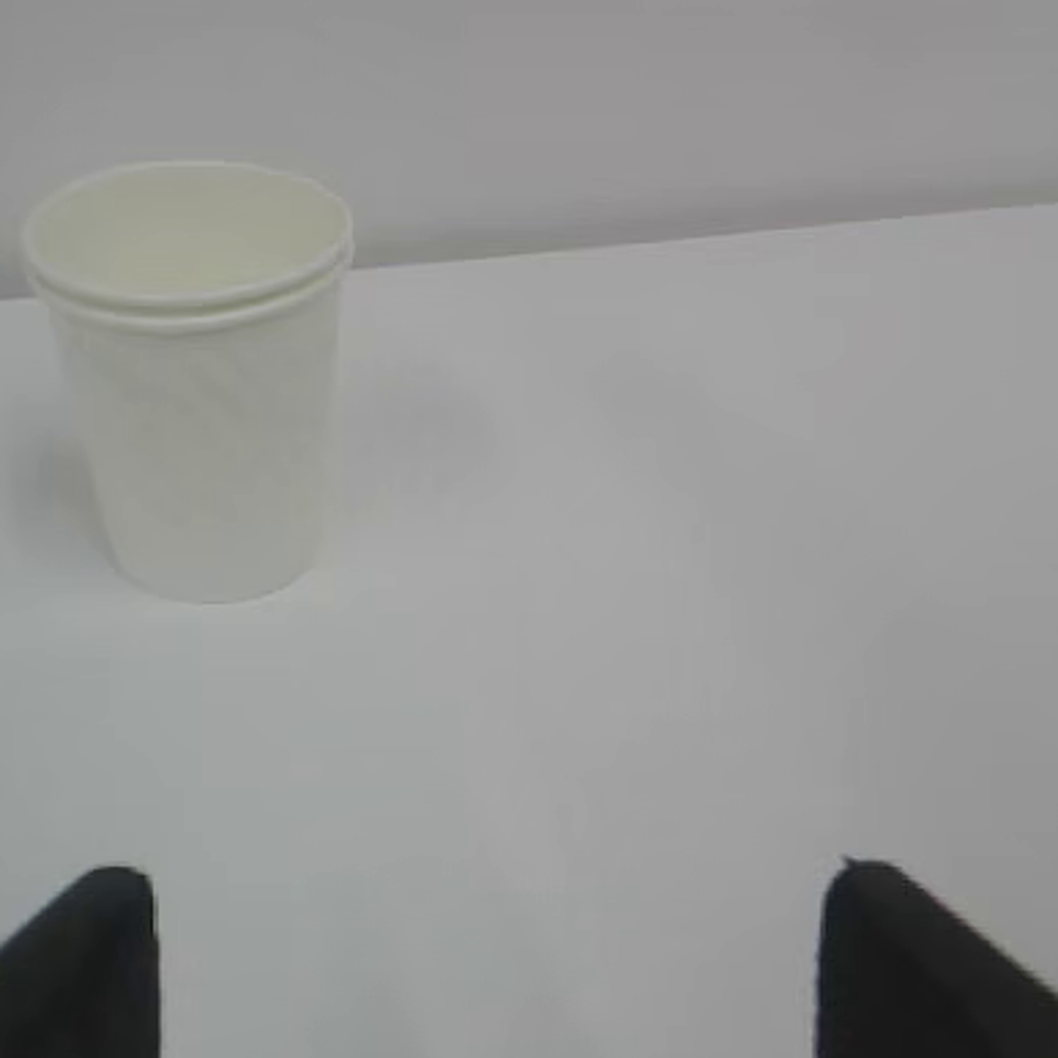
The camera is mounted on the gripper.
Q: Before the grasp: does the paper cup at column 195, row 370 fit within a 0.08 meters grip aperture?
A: yes
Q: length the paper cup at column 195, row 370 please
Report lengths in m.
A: about 0.103 meters
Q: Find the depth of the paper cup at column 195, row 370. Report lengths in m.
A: about 0.285 meters
